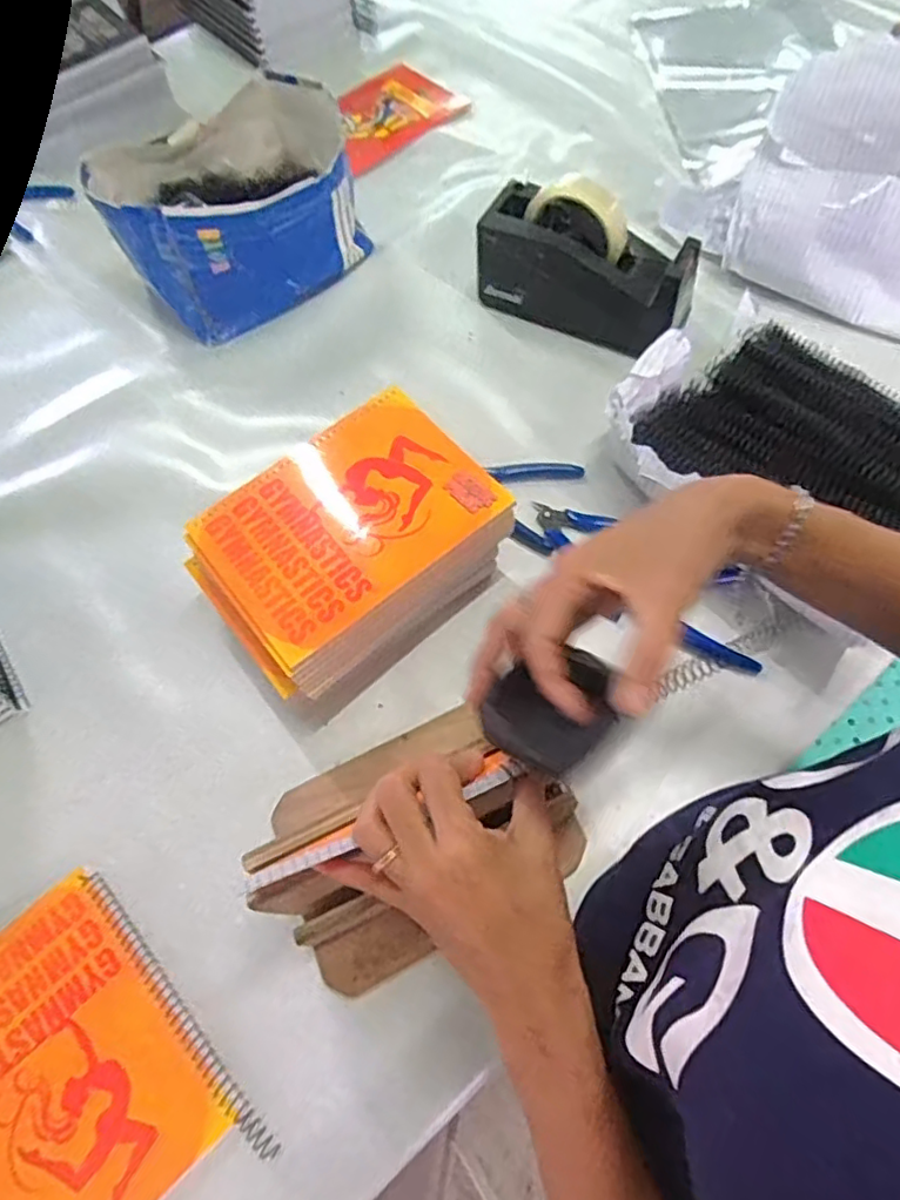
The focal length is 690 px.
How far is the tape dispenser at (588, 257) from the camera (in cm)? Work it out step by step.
Opposite edges: (476, 225), (692, 300)
Physical span ≈ 21.7 cm
Span in the image = √((692 - 476)² + (300 - 225)²) = 229 px
Distance from the camera = focal length · physical span / span in the image = 690 · 21.7 / 229 = 65.4 cm
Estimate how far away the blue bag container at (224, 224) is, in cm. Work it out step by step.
Opposite edges: (111, 235), (343, 125)
Physical span ≈ 26.4 cm
Span in the image = √((343 - 111)² + (235 - 125)²) = 257 px
Distance from the camera = focal length · physical span / span in the image = 690 · 26.4 / 257 = 70.9 cm
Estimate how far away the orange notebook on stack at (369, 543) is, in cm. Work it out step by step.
Opposite edges: (239, 621), (466, 453)
Physical span ≈ 20.9 cm
Span in the image = √((466 - 239)² + (621 - 453)²) = 282 px
Distance from the camera = focal length · physical span / span in the image = 690 · 20.9 / 282 = 51.1 cm
